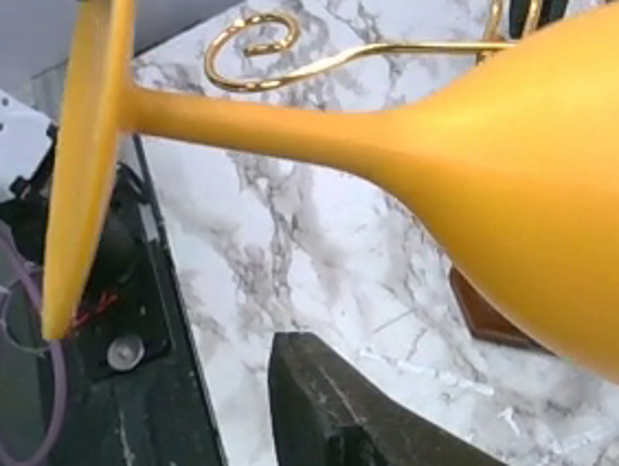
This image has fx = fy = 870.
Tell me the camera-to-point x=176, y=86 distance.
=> 0.802 metres.
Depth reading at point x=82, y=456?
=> 0.604 metres.
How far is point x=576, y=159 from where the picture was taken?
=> 0.137 metres.
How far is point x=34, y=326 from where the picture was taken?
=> 0.684 metres.
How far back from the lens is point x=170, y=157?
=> 0.751 metres.
